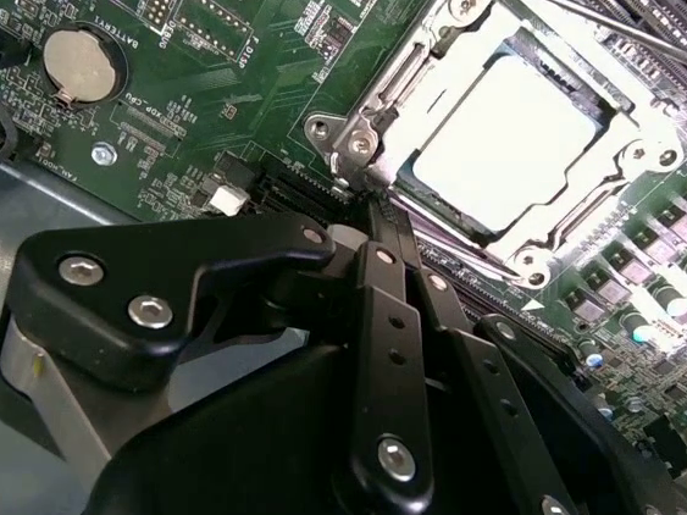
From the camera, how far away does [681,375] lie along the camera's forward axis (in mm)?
202

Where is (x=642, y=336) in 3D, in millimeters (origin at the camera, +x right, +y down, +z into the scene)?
(112, 30, 180)

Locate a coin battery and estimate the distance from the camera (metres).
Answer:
[79,66], 0.136 metres

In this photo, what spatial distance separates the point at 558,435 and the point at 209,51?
0.438ft

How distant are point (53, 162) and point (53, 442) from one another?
111 mm

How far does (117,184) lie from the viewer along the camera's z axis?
162 mm

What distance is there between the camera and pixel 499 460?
7.3cm

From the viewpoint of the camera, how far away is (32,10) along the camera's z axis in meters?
0.135

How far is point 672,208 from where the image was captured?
0.161 metres

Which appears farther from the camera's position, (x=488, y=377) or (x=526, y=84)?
(x=526, y=84)

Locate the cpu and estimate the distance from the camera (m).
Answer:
(509, 143), 0.143 m

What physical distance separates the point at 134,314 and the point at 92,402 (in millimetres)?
14

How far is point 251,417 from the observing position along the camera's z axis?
70mm

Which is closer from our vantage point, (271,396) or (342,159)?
(271,396)

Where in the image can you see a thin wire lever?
[637, 39]

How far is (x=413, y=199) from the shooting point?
0.518ft

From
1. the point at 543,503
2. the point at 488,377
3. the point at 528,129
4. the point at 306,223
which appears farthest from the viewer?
the point at 528,129

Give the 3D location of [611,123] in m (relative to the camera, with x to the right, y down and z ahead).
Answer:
(0.079, -0.039, 0.141)

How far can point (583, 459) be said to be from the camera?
94 mm

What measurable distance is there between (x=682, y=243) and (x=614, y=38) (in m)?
0.078
